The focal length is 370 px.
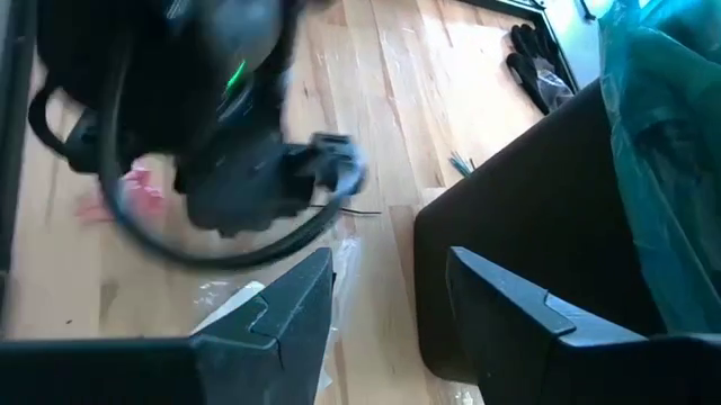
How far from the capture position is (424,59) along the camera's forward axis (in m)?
0.52

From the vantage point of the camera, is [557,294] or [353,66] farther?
[353,66]

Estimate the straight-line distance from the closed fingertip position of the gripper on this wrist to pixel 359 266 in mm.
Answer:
264

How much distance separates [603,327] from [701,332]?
0.435 ft

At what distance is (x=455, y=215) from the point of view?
339 mm

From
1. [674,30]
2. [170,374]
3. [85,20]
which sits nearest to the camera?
[170,374]

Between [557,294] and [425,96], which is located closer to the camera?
[557,294]

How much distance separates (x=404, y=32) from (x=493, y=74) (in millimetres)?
162

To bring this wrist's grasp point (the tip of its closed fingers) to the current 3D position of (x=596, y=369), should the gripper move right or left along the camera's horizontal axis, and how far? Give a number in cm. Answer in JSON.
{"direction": "right", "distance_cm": 2.2}

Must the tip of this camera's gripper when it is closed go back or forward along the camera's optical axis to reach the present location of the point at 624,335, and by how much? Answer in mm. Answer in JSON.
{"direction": "back", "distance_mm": 50}

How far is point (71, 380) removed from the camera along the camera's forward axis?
0.03 metres

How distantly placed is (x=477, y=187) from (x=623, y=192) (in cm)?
14.5

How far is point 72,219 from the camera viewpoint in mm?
282

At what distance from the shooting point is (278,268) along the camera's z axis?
335 mm

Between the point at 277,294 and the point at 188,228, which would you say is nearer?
the point at 277,294

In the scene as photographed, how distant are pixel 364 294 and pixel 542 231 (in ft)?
0.59

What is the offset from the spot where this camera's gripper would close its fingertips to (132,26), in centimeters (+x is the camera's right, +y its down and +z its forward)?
(-8.5, -7.6, 0.9)

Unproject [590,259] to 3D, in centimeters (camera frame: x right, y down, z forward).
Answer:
(13.1, 3.2, 20.6)

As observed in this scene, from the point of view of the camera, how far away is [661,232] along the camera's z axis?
0.16 metres

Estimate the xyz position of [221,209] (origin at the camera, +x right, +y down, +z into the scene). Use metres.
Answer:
(-0.075, 0.004, 0.196)

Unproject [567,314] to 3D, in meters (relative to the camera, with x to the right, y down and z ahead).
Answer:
(0.037, 0.020, 0.065)

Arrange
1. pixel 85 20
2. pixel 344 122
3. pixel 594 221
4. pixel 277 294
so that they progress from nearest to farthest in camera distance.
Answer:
1. pixel 277 294
2. pixel 85 20
3. pixel 594 221
4. pixel 344 122

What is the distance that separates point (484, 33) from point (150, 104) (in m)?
0.61

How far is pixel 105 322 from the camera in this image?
0.880 feet

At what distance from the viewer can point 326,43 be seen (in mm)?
455

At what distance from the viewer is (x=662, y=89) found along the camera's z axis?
16.8 cm

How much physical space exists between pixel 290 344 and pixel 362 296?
30.7cm
